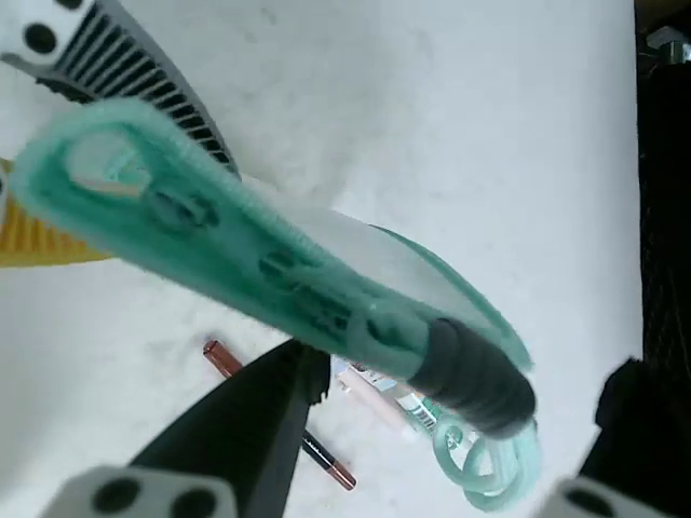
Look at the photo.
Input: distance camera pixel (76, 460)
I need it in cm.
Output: 27.4 centimeters
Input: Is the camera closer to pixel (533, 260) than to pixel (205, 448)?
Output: no
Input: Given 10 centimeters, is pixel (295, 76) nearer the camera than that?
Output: no
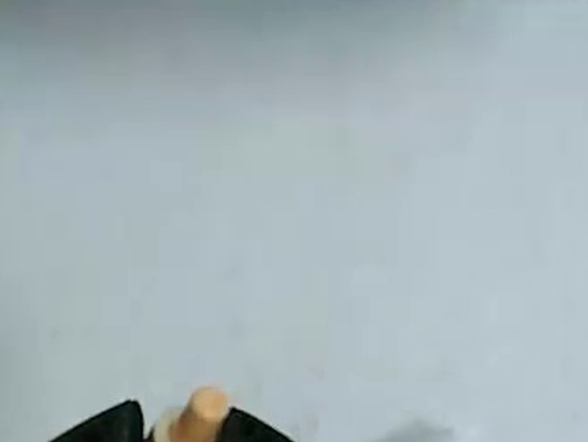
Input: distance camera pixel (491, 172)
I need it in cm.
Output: 39.4 centimeters
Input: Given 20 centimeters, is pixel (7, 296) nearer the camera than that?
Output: no
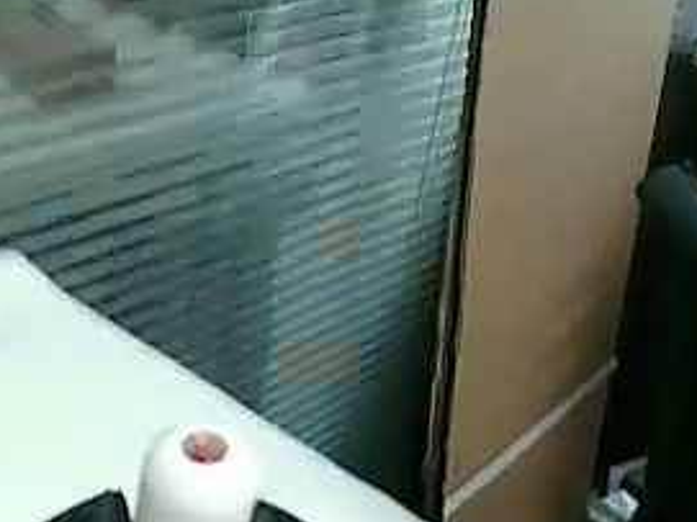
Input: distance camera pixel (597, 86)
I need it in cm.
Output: 142.3 centimeters
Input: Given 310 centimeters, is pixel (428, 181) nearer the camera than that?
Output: yes
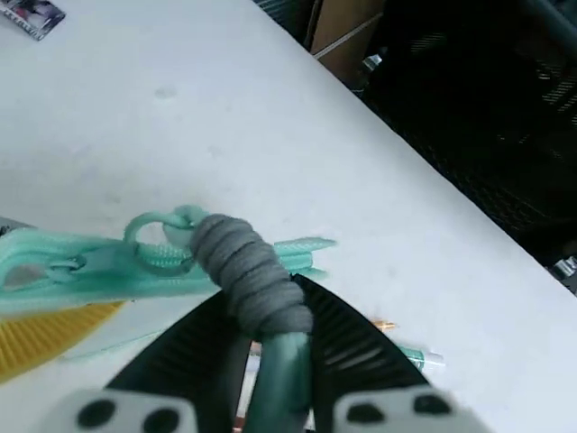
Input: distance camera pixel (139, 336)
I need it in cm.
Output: 32.7 centimeters
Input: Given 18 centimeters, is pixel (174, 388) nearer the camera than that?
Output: yes
